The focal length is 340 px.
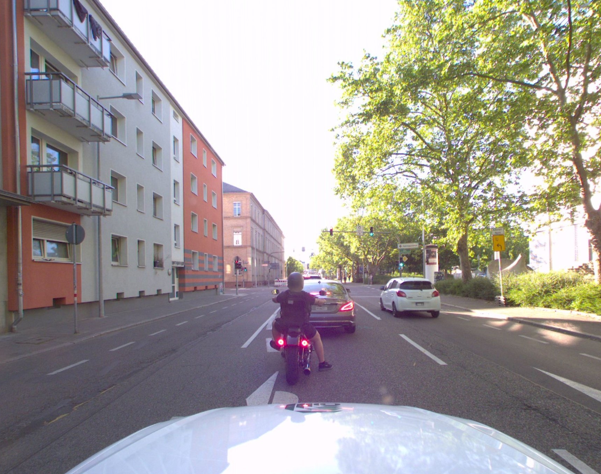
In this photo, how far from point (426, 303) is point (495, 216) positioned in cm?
1326

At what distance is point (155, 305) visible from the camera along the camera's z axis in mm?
18242

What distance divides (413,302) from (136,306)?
13.1 m

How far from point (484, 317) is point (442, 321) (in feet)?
6.80

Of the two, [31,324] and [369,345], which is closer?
[369,345]

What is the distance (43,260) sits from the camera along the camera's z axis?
11282 mm

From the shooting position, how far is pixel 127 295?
1541cm

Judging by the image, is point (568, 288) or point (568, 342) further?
point (568, 288)

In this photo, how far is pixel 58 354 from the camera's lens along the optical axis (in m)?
7.40

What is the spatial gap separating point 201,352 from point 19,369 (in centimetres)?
322

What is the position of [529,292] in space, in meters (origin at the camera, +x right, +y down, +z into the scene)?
(9.18, 2.23, 13.15)

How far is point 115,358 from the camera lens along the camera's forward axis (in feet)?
22.0

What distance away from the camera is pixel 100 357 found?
22.3 ft

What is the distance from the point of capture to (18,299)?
32.0 ft

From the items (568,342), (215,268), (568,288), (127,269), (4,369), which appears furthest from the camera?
(215,268)

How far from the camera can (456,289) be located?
20.6m

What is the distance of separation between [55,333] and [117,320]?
301cm

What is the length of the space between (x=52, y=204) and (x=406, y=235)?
45082 millimetres

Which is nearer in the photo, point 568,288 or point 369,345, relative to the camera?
point 369,345

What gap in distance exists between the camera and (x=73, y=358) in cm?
681

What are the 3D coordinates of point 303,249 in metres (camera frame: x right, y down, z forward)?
(0.58, 2.02, 52.35)

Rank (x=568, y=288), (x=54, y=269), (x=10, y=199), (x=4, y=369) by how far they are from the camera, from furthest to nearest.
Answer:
(x=568, y=288)
(x=54, y=269)
(x=10, y=199)
(x=4, y=369)

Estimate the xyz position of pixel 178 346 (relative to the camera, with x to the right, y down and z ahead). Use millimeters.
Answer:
(-2833, 2553, 7734)
